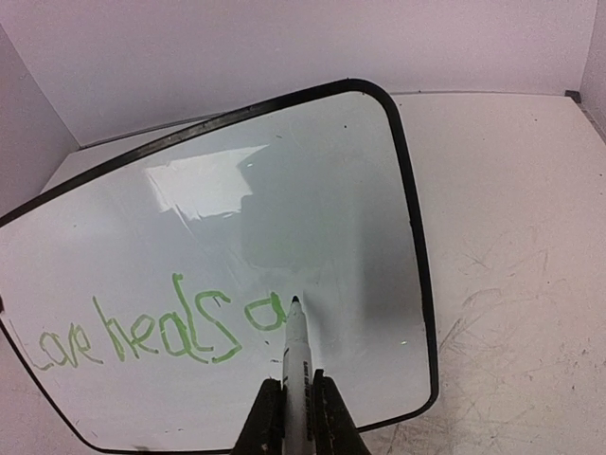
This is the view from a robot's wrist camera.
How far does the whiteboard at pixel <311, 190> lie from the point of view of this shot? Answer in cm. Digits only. 14.3
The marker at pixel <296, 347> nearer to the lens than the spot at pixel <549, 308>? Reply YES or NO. YES
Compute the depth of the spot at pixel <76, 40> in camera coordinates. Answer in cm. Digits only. 49.3
